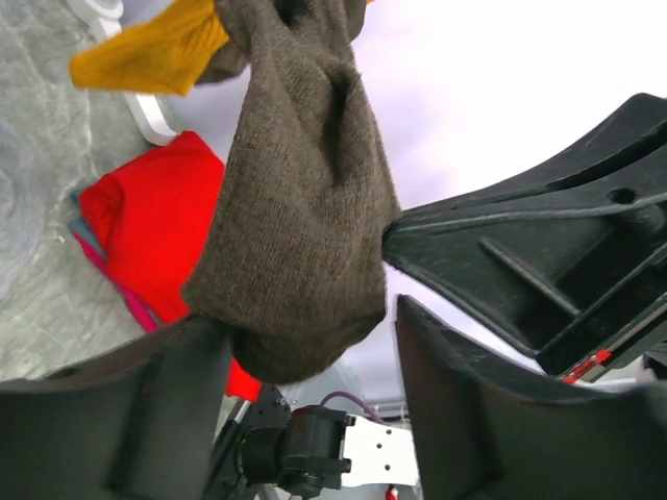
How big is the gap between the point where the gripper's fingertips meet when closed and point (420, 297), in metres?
0.552

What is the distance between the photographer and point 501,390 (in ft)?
0.211

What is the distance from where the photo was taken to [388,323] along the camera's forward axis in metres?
0.728

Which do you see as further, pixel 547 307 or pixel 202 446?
pixel 547 307

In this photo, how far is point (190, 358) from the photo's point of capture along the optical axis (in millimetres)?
103

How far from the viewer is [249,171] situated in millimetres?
106

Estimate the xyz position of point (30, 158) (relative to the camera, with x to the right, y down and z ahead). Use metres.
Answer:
(-0.275, -0.086, 0.368)

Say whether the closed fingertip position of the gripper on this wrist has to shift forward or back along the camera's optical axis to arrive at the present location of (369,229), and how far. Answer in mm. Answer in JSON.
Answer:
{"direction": "back", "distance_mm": 28}

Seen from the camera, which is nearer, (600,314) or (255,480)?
(600,314)

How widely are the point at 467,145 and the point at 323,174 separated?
1.516ft

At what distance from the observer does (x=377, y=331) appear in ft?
2.441

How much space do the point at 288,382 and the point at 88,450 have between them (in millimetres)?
77

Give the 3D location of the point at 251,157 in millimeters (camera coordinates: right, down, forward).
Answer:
(-21, -25, 105)

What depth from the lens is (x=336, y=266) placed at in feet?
0.374

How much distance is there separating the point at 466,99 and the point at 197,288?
47.7 cm

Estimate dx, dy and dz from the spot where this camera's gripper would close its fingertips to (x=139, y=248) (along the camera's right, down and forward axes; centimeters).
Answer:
(-18.6, -2.2, 25.4)

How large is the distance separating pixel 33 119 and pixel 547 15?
1.782 ft

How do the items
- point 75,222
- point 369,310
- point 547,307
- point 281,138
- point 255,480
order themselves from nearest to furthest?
1. point 281,138
2. point 369,310
3. point 547,307
4. point 75,222
5. point 255,480

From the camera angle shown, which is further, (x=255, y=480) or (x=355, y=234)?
(x=255, y=480)

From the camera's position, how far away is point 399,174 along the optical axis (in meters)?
0.570

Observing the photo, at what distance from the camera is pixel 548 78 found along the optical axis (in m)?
0.468

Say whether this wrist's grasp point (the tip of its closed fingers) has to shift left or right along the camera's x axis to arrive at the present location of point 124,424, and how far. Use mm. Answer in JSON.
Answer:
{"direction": "left", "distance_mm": 31}

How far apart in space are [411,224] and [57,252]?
1.245 ft

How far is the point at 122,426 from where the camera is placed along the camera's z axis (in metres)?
0.070

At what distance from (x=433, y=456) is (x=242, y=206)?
0.256 feet

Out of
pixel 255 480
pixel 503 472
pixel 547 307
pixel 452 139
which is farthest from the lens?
pixel 452 139

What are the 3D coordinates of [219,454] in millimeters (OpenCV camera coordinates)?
(-134, 240, 480)
